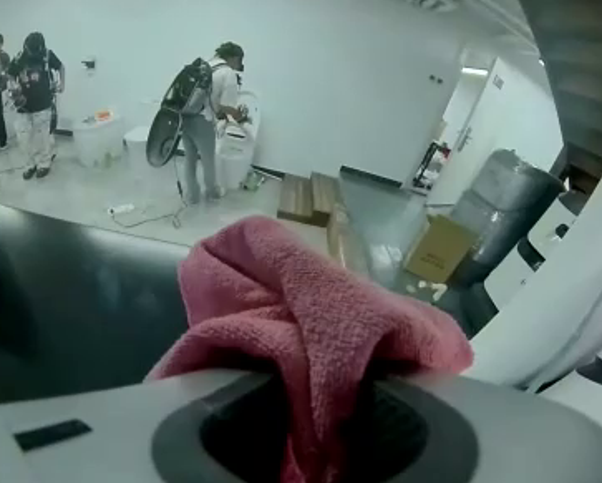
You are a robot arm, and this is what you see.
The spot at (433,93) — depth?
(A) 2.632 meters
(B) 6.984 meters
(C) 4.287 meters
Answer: (A)
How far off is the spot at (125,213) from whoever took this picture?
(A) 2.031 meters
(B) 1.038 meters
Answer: (A)
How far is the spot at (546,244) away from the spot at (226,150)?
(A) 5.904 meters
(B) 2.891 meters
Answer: (B)
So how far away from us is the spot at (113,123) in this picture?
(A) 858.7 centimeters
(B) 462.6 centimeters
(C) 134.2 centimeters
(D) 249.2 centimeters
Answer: (D)
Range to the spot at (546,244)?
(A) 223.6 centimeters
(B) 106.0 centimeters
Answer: (B)
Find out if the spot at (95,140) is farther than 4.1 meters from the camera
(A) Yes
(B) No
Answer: (B)
